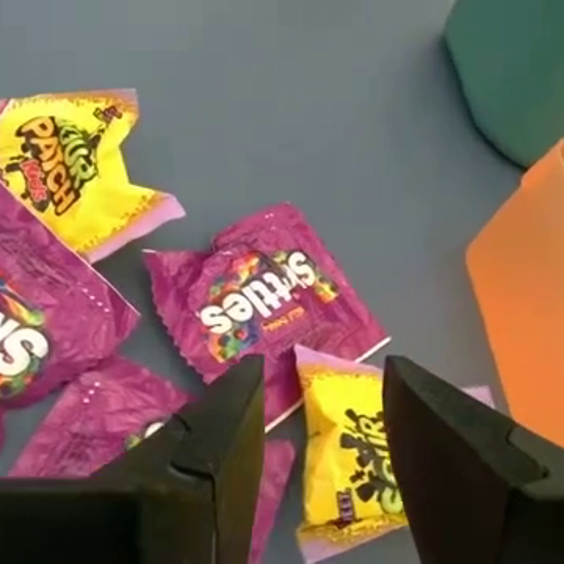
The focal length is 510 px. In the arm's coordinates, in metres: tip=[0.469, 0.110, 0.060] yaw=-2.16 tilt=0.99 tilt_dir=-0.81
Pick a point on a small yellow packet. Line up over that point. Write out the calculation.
Small yellow packet: pixel (343, 447)
Spot straight below the gripper: (248, 452)
Error right in the picture: about 0.024 m
Error up in the picture: about -0.002 m
Picture right, in the arm's axes = (cos(yaw), sin(yaw)) = (cos(-2.16), sin(-2.16)) = (-0.556, -0.831)
Picture up, in the arm's axes = (-sin(yaw), cos(yaw)) = (0.831, -0.556)
Move = error right * picture right + error up * picture up = 0.024 * (-0.556, -0.831) + (-0.002) * (0.831, -0.556) = (-0.015, -0.019) m
Goal = tip + move = (0.469, 0.110) + (-0.015, -0.019) = (0.454, 0.091) m
Distance to move = sqrt((-0.015)^2 + (-0.019)^2) = 0.024 m
Lined up to begin with (within 0.02 m)? 0.024 >= 0.02, so no
